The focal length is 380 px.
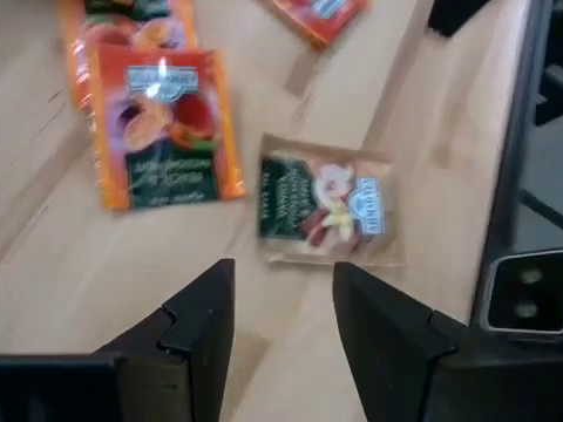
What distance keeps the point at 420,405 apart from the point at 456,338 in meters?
0.013

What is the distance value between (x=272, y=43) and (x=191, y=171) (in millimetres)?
100

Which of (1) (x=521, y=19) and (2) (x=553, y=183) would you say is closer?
(1) (x=521, y=19)

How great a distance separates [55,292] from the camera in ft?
0.478

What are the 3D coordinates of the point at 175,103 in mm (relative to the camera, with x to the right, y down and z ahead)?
(-51, -51, 178)

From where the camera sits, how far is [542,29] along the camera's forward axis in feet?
1.123

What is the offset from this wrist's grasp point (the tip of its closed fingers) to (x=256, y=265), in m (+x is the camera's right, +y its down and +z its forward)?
(-0.015, 0.006, 0.072)

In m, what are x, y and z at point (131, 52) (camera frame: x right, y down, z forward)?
(-0.070, -0.075, 0.174)

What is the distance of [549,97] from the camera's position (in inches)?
21.21

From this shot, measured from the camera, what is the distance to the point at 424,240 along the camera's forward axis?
8.79 inches

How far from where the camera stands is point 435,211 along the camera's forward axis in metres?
0.233

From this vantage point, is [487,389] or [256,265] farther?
[256,265]

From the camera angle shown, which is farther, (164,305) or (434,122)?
(434,122)

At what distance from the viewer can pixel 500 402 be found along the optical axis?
48 millimetres

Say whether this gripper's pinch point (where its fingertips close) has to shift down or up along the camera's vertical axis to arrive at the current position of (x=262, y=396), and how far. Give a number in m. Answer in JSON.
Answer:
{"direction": "down", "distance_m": 0.061}

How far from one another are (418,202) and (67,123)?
0.192m

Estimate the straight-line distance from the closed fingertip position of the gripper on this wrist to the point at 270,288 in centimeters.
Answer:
7.3

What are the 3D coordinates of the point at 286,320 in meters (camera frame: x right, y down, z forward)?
(0.002, 0.052, 0.179)

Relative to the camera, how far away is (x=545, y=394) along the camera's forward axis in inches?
1.64

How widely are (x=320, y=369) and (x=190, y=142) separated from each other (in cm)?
12.4

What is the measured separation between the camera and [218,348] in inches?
3.04

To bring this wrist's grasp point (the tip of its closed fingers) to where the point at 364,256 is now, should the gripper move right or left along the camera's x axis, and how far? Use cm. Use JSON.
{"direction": "right", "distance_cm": 4.0}

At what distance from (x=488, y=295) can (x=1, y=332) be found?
0.231m

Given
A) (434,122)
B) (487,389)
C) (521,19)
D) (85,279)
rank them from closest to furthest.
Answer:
(487,389) < (85,279) < (434,122) < (521,19)

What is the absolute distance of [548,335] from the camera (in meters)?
0.178

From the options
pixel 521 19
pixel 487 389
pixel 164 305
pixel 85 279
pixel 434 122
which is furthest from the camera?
pixel 521 19

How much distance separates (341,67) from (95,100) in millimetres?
147
